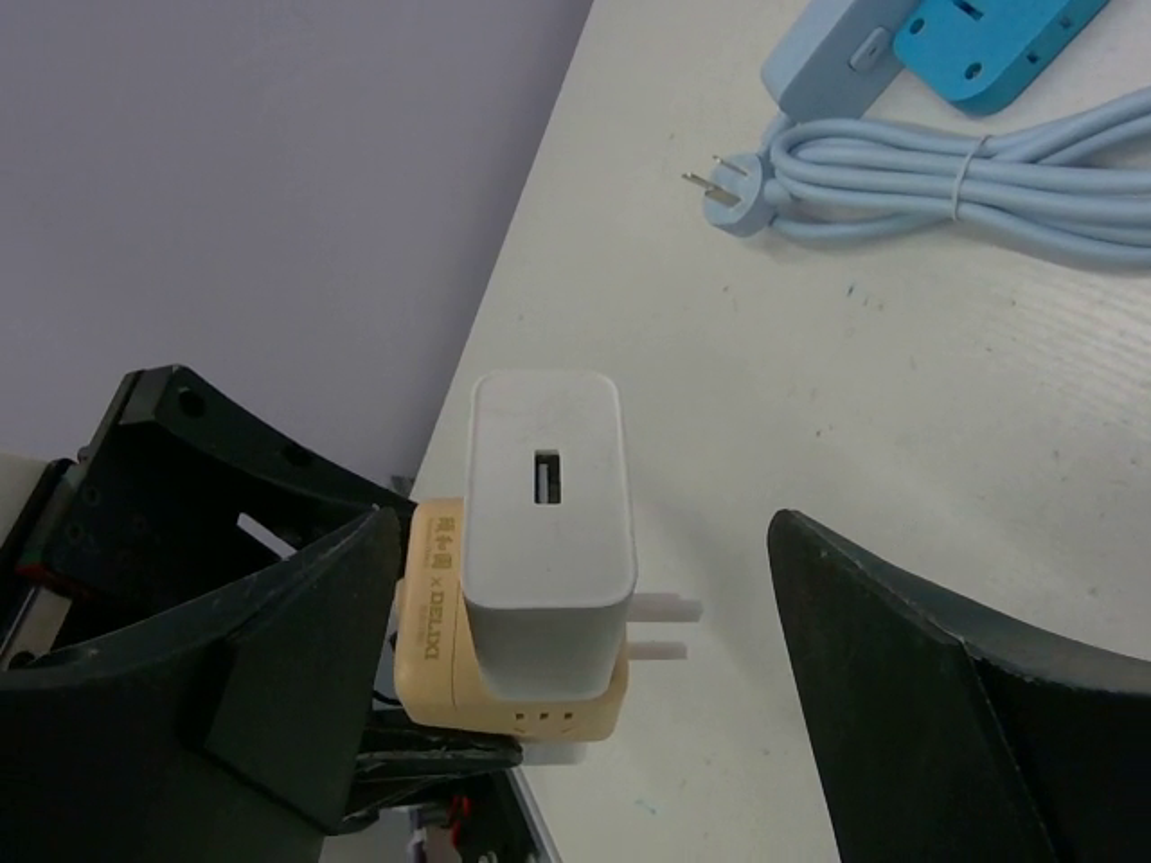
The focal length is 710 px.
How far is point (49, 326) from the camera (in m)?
0.514
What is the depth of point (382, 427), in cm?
67.3
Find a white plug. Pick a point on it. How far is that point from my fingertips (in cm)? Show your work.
Where the fingertips would meet: pixel (583, 527), depth: about 14.9 cm
White plug: pixel (549, 504), depth: about 13.1 cm
Ahead = object depth - fingertip depth = 13.1 - 14.9 = -1.8 cm
Right of the fingertips: about -0.6 cm
Down from the fingertips: about -0.7 cm
Straight-line distance = sqrt(ahead^2 + right^2 + down^2) = sqrt((-1.8)^2 + (-0.6)^2 + (-0.7)^2) = 2.0 cm
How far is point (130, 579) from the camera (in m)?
0.178
